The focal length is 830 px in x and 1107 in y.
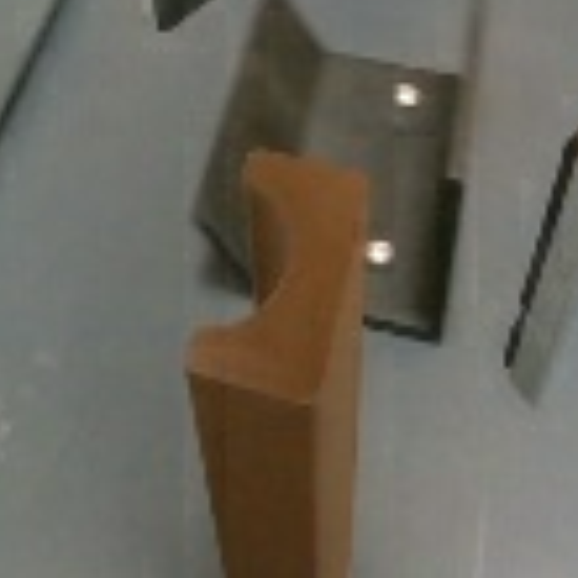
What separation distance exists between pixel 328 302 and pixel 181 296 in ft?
0.656

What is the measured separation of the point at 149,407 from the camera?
0.339 meters

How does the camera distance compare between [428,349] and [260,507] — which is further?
[428,349]

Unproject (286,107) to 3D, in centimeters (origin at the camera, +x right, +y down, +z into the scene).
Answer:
(-0.1, -6.4, 39.2)

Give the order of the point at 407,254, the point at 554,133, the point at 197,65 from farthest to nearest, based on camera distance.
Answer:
the point at 197,65 > the point at 554,133 > the point at 407,254

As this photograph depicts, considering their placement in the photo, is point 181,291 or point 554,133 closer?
point 181,291

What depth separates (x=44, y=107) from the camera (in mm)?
422

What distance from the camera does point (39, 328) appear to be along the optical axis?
1.176ft

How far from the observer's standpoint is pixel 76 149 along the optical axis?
40.7 centimetres

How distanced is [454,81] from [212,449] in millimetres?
269

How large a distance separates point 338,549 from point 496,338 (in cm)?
13.3

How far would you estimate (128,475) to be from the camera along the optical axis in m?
0.324

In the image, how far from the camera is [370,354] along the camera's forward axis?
0.347m

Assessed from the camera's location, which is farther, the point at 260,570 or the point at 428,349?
the point at 428,349

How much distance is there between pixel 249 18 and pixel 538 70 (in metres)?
0.154

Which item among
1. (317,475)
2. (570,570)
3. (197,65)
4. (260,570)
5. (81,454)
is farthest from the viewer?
(197,65)

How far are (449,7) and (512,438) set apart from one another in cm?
20.0

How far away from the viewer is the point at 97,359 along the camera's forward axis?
0.350 metres

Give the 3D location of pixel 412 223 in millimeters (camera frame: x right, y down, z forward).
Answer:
(56, -22, 371)

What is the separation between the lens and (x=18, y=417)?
0.338 meters

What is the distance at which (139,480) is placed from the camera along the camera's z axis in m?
0.323

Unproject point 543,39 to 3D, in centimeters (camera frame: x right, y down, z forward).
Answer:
(13.5, -9.9, 43.5)

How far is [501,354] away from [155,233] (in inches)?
6.32
